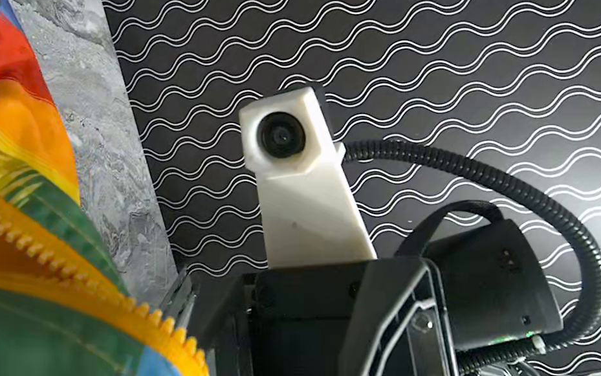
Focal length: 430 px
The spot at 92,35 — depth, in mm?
565 millimeters

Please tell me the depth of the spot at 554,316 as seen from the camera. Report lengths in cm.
24.5 centimeters

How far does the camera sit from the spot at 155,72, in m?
0.656 meters

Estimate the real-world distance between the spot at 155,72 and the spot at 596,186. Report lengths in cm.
63.3 centimeters

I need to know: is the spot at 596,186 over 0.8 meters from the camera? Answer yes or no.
no

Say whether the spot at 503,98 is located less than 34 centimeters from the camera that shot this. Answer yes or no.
no

